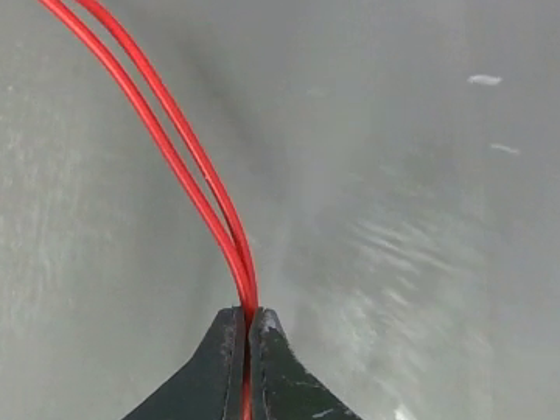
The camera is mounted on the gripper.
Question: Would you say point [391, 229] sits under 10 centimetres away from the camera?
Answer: no

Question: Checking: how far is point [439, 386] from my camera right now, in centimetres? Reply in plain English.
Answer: The estimated depth of point [439, 386] from the camera is 19.5 centimetres.

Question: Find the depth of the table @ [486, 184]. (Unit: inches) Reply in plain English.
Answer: Measured from the camera, the table @ [486, 184] is 7.3 inches away.

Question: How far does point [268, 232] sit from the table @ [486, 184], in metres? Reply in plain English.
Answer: The distance of the table @ [486, 184] from point [268, 232] is about 0.066 metres.

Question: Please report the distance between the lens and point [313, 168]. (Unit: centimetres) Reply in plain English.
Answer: Looking through the camera, point [313, 168] is about 17.9 centimetres away.

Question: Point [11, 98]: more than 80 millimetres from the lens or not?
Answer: yes

